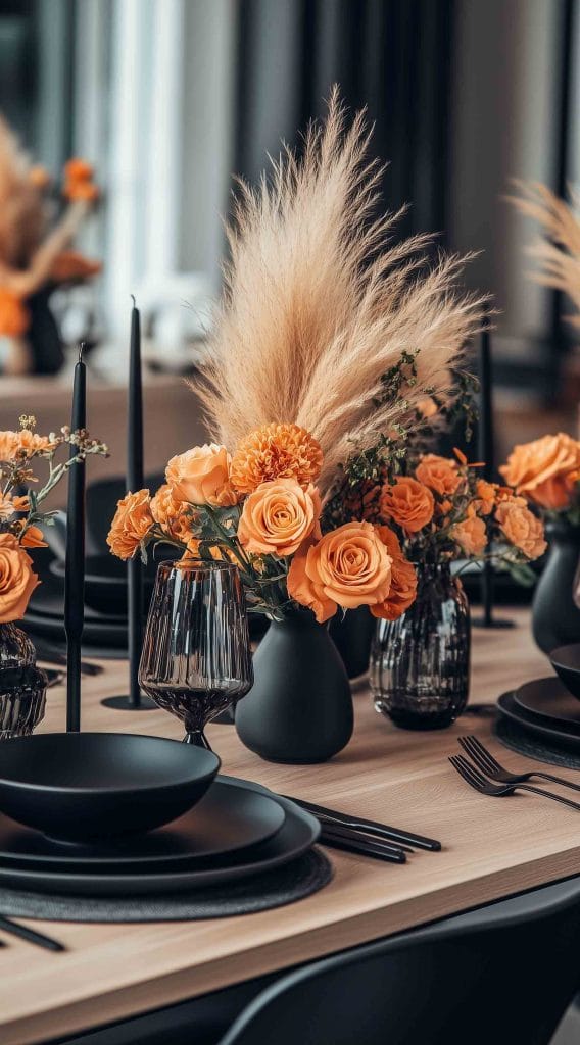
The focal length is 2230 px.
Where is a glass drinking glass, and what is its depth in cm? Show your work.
Position in the image: (195, 643)
Endpoints: (193, 743), (199, 559)
Size in the image = √((199 - 193)² + (743 - 559)²) = 184 px
Real size ≈ 13.0 cm
Distance from the camera = focal length · real size / size in the image = 2230 · 13.0 / 184 = 157.6 cm
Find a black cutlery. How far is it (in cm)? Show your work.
Position in the image: (368, 827)
Endpoints: (284, 795), (439, 847)
Size in the image = √((439 - 284)² + (847 - 795)²) = 163 px
Real size ≈ 10.9 cm
Distance from the camera = focal length · real size / size in the image = 2230 · 10.9 / 163 = 149.1 cm
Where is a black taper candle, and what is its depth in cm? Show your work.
Position in the image: (136, 486)
Endpoints: (133, 298), (136, 705)
Size in the image = √((136 - 133)² + (705 - 298)²) = 407 px
Real size ≈ 32.4 cm
Distance from the camera = focal length · real size / size in the image = 2230 · 32.4 / 407 = 177.5 cm
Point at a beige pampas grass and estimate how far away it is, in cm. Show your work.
Position in the image: (327, 302)
Endpoints: (321, 487), (337, 92)
Size in the image = √((337 - 321)² + (487 - 92)²) = 395 px
Real size ≈ 29.3 cm
Distance from the camera = focal length · real size / size in the image = 2230 · 29.3 / 395 = 165.4 cm
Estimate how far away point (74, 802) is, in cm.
135.4
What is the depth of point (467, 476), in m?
1.775
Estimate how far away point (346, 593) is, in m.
1.580
